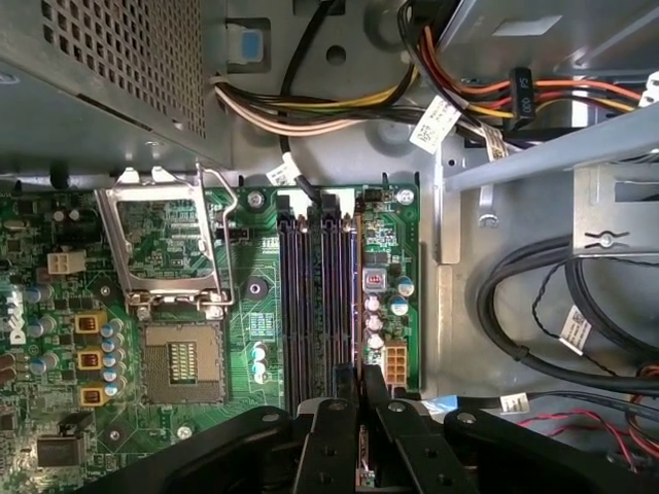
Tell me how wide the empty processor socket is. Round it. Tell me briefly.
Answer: It's about 4 cm across.
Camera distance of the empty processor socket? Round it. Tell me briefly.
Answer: I'd estimate 20 cm.
